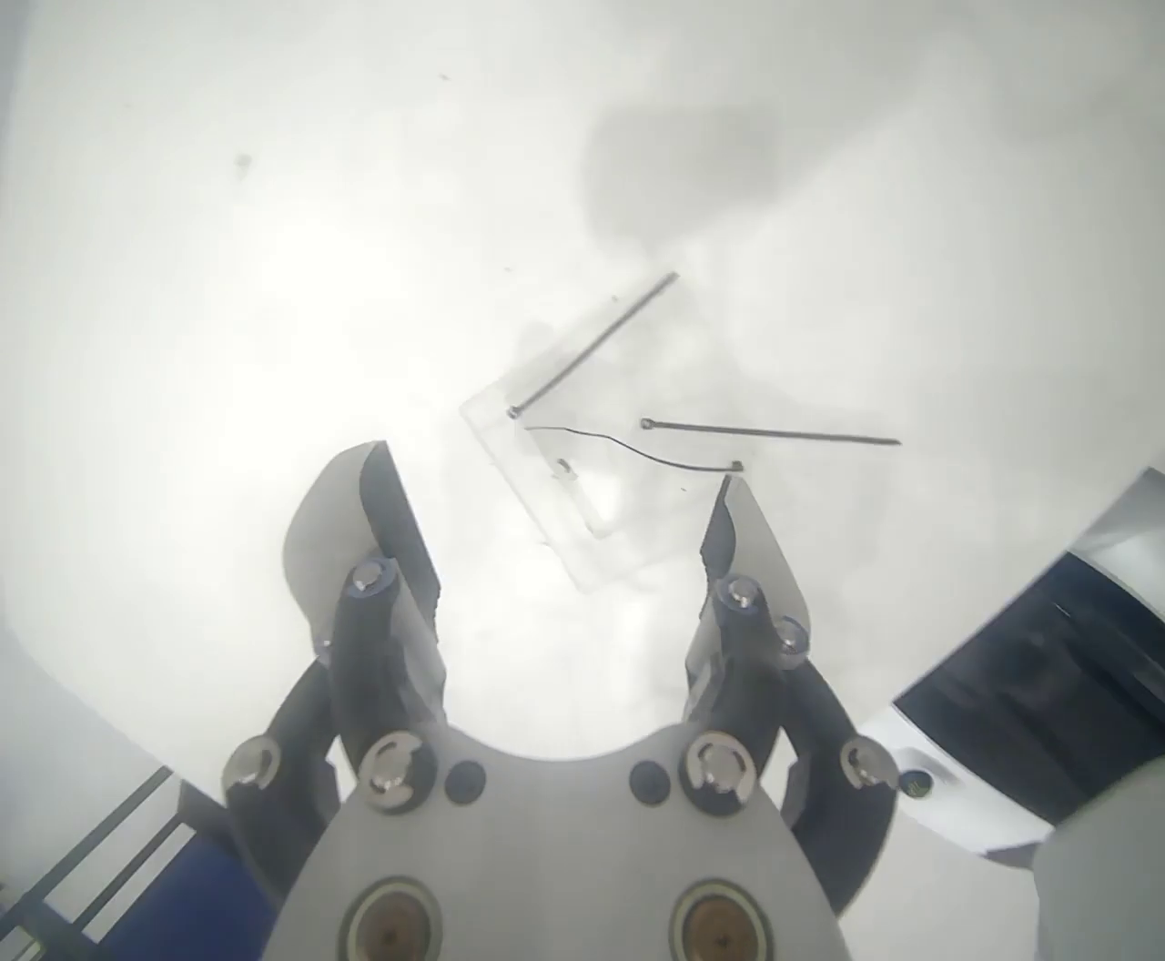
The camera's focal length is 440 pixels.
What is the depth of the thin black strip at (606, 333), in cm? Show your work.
True size ~ 9.4 cm
Edge pixels: (510, 416), (677, 274)
Apparent size = sqrt((677 - 510)**2 + (416 - 274)**2) = 219 px
Depth = focal length * true size / apparent size = 440 * 9.4 / 219 = 18.9 cm
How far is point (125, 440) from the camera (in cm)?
25.8
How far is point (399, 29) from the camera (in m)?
0.16
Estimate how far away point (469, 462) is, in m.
0.22
